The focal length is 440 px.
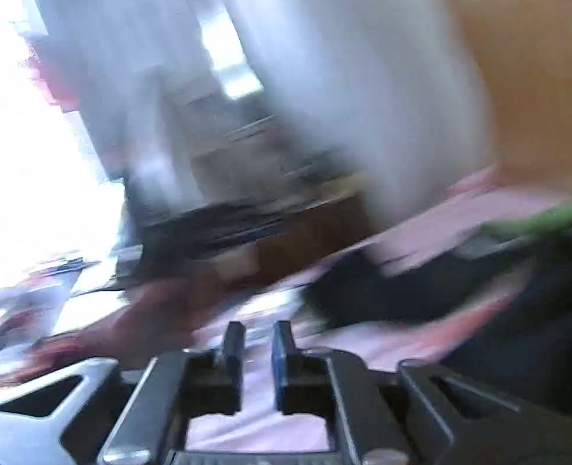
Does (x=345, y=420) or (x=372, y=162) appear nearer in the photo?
(x=345, y=420)

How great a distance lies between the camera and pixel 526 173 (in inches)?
24.74

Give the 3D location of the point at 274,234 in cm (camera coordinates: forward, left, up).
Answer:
(87.8, 2.3, -0.3)

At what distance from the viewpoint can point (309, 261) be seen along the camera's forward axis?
894 mm

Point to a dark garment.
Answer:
(558, 314)

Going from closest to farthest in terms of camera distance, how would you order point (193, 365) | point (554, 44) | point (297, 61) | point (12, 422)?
point (12, 422), point (193, 365), point (554, 44), point (297, 61)

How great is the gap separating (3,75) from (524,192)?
2243mm

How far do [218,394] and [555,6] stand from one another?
22.27 inches

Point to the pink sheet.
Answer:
[430,215]

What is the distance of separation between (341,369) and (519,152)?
2.179ft

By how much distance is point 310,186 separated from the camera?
96.0 cm

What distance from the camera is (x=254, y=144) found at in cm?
109.5

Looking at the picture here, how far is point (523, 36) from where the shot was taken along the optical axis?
49.2cm

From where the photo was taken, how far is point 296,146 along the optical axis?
107.6 centimetres

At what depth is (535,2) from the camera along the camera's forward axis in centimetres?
43.5

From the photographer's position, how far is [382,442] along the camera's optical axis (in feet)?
0.200

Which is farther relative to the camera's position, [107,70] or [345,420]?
[107,70]

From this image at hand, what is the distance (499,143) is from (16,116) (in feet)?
6.840

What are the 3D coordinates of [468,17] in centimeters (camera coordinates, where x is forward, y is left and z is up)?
(57.3, -28.2, 33.2)
